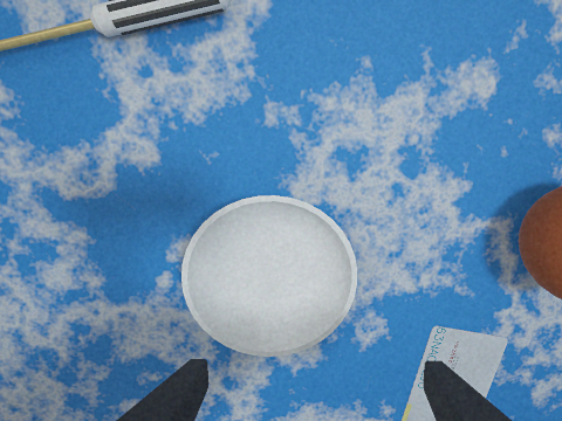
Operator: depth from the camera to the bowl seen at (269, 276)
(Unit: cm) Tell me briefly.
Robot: Maybe 21.7 centimeters.
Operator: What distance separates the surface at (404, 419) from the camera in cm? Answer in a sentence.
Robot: That's 24.5 centimeters.
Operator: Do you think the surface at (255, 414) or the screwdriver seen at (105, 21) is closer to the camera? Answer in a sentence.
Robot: I'd say the screwdriver seen at (105, 21).
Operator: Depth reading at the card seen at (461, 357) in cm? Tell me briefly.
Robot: 23.2 centimeters or so.
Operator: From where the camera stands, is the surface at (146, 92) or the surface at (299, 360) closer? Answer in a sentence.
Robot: The surface at (146, 92) is closer.
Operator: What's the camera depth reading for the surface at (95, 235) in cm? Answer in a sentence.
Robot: The camera is 21.7 centimeters from the surface at (95, 235).
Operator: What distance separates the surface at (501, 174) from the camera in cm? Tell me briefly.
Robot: Somewhere near 20.2 centimeters.
